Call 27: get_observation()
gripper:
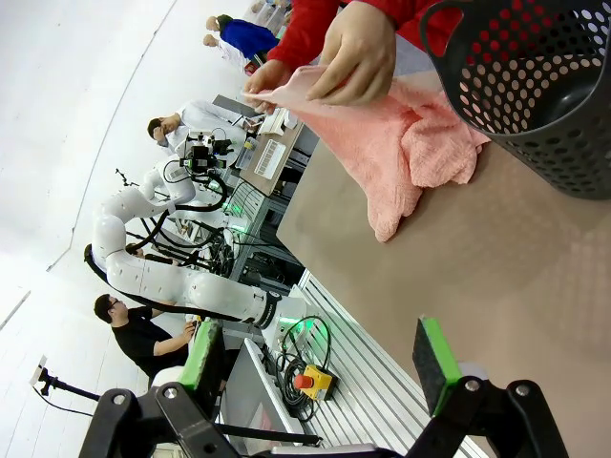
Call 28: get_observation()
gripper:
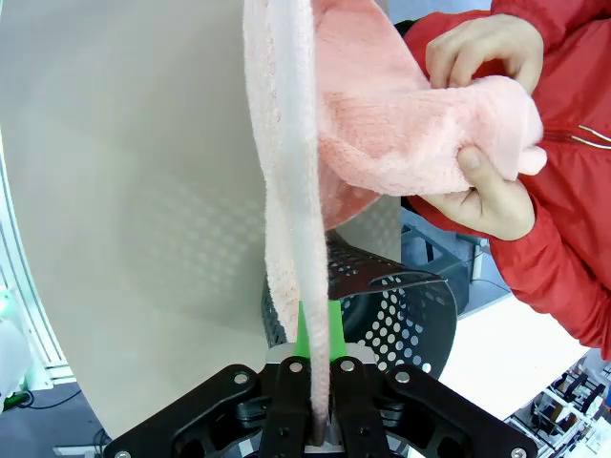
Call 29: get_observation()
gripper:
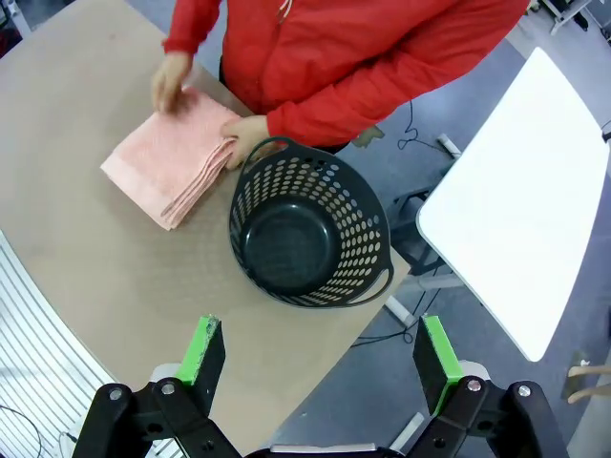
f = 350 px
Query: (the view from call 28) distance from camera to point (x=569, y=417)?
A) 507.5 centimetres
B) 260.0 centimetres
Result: B)
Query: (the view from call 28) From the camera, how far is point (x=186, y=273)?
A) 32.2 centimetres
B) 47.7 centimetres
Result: B)
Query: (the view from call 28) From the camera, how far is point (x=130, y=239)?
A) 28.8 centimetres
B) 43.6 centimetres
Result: B)
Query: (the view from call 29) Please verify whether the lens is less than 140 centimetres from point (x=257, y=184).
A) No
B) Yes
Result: B)
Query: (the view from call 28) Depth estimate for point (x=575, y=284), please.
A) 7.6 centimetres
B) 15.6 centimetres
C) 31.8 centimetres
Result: C)
